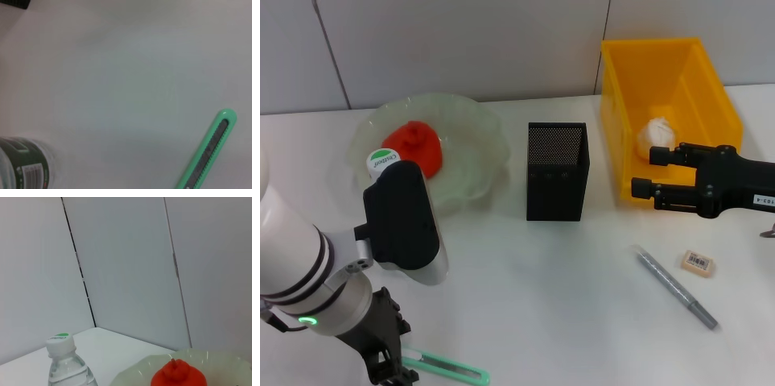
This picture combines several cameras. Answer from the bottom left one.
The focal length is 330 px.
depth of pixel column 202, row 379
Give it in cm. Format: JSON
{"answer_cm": 50}

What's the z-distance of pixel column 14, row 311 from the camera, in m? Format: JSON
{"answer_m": 0.90}

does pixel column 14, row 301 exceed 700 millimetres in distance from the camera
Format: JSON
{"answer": true}

